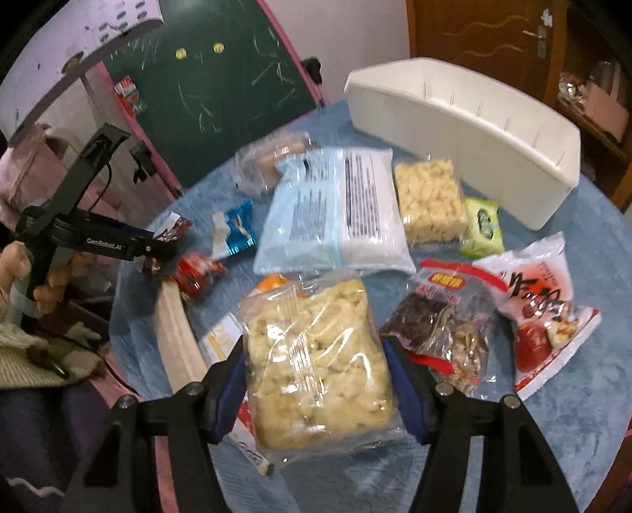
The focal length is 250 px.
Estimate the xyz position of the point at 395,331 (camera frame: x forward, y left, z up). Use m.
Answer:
(0.147, -0.050, -0.047)

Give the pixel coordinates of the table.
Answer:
(593, 255)

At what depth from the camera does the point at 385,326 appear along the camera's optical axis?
15.5 cm

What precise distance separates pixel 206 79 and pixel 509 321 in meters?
0.768

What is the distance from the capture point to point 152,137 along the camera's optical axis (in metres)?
0.480

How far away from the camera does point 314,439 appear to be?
0.255 feet

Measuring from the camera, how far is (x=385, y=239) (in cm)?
18.6

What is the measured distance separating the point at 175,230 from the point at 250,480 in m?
0.253

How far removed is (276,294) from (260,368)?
0.036 meters

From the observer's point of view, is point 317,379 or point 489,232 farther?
point 489,232

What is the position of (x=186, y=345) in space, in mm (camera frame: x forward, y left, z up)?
(158, 96, -64)

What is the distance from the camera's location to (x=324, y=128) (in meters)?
0.352

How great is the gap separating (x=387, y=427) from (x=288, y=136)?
1.007ft

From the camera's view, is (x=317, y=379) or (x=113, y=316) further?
(x=113, y=316)

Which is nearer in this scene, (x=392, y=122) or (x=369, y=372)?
(x=369, y=372)

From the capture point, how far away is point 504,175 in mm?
183

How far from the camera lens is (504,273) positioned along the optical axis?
148mm

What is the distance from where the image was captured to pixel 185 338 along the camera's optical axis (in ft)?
0.527

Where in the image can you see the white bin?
[471, 128]
